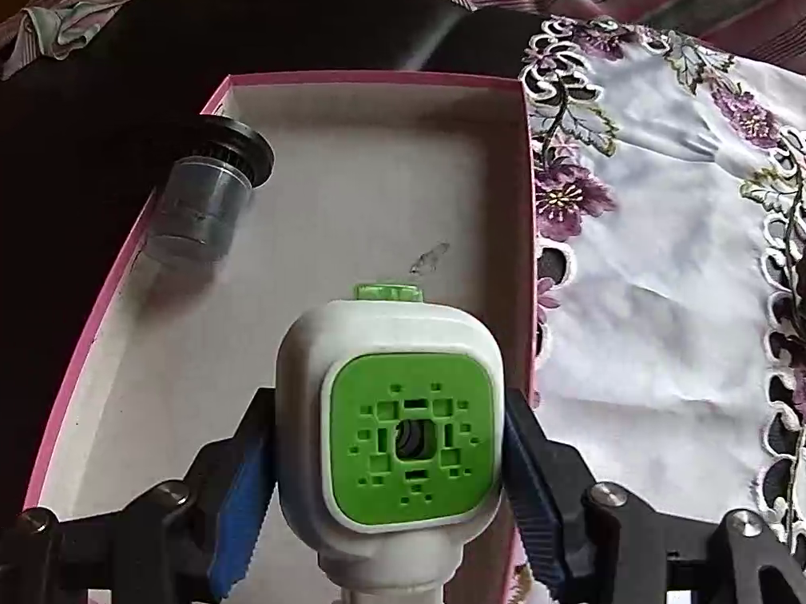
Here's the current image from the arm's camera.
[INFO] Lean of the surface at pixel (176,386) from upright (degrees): 90
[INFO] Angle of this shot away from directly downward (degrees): 29
